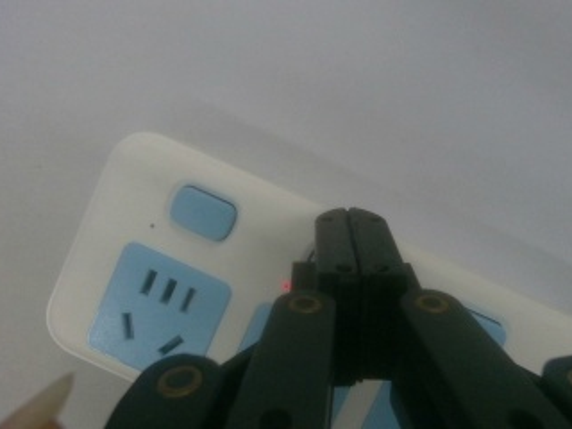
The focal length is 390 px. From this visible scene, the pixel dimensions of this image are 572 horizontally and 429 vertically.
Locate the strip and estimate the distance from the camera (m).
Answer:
[102,260], 0.116 m

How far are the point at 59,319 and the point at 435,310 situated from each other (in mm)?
107

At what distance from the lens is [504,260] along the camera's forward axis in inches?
5.33

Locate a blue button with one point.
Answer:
(202, 211)

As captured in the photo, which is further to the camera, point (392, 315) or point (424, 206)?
point (424, 206)

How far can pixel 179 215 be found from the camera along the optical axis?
0.113 metres

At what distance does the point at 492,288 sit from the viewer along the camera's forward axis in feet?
0.354

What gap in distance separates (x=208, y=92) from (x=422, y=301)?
0.352 feet

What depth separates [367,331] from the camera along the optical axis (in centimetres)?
7.7

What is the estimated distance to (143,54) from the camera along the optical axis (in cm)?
14.3

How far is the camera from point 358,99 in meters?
0.137

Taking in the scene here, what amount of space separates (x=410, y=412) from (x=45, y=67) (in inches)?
6.32

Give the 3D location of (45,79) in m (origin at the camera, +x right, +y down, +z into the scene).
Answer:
(-0.087, -0.049, 0.146)

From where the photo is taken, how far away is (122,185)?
0.115 m

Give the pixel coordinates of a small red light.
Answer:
(285,286)

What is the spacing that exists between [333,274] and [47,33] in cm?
14.1

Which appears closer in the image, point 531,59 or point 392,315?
point 392,315

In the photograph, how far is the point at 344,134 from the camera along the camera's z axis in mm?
138

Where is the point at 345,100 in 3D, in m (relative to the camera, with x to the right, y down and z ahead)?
(0.022, -0.041, 0.138)

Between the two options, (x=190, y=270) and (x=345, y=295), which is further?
(x=190, y=270)
